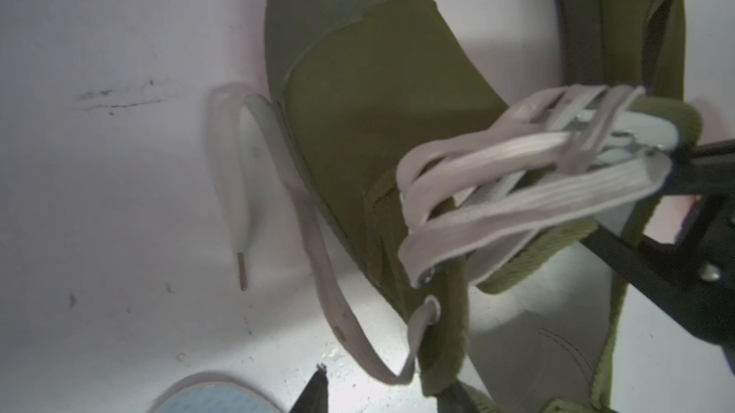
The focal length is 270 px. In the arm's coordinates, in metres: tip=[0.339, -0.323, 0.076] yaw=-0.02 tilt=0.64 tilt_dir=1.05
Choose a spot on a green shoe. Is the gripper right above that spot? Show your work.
Green shoe: pixel (414, 99)
Where the gripper would land: (328, 326)
Error right in the image: about 0.027 m
Error up in the image: about 0.101 m
Image right, in the arm's axes = (cos(yaw), sin(yaw)) = (cos(-0.02), sin(-0.02)) = (1.000, -0.020)
Image up, in the arm's axes = (-sin(yaw), cos(yaw)) = (0.020, 1.000)
Move = error right * image right + error up * image up = 0.027 * (1.000, -0.020) + 0.101 * (0.020, 1.000) = (0.029, 0.100) m
Target = tip + move = (0.339, -0.323) + (0.029, 0.100) = (0.368, -0.223) m
Length of the move = sqrt(0.029^2 + 0.100^2) = 0.104 m
Lined up (within 0.02 m)? 0.104 >= 0.02, so no
